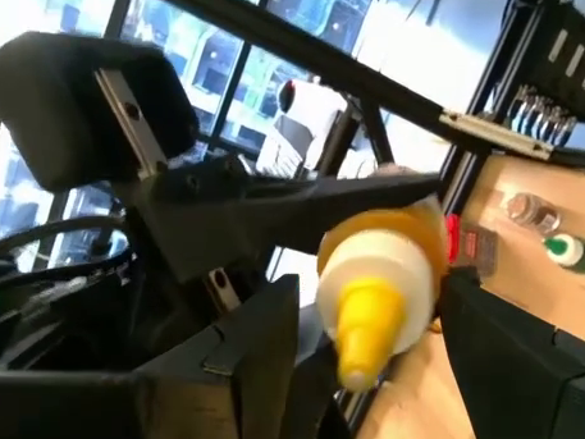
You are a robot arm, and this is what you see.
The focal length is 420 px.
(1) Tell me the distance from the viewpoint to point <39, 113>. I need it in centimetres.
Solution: About 11.8 centimetres
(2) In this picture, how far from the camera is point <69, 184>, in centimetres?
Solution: About 12.3 centimetres
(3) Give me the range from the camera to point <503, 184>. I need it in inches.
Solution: About 22.6 inches
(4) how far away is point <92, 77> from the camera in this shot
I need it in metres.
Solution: About 0.131 metres
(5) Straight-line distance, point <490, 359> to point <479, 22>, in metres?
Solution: About 2.476 metres
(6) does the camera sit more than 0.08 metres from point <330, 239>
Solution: Yes
